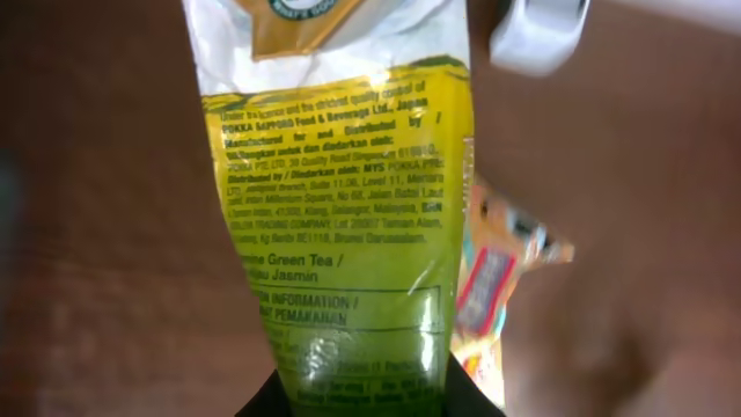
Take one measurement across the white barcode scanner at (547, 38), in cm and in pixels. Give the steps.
Actual span ~ 10.1 cm
Edges: (491, 38), (579, 38)
Span in pixels = 579 - 491 = 88 px
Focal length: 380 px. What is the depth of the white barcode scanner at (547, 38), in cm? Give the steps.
Depth = focal length * actual span / span in pixels = 380 * 10.1 / 88 = 43.6 cm
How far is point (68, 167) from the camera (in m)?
0.35
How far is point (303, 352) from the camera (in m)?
0.06
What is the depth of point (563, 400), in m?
0.44
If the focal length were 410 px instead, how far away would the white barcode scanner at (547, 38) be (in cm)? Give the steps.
Depth = focal length * actual span / span in pixels = 410 * 10.1 / 88 = 47.1 cm
